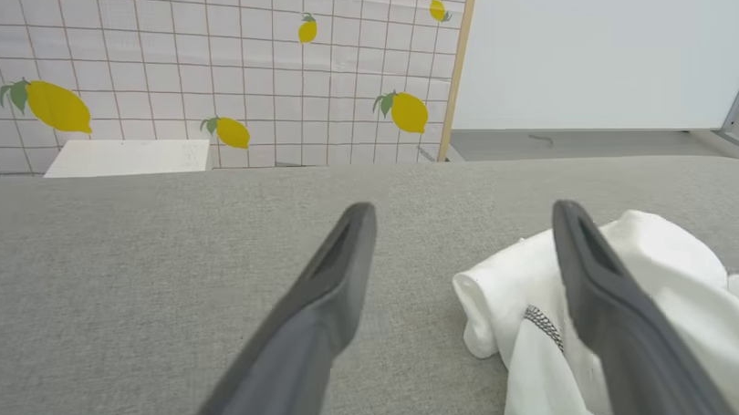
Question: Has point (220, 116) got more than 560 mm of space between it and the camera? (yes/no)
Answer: Yes.

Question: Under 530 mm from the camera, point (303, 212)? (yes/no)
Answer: Yes.

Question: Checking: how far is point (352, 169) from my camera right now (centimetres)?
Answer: 39.0 cm.

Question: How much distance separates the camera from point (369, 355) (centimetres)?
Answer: 22.6 cm.

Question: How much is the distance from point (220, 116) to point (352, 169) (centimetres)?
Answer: 51.3 cm.

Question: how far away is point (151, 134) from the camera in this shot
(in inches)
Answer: 32.2 in.

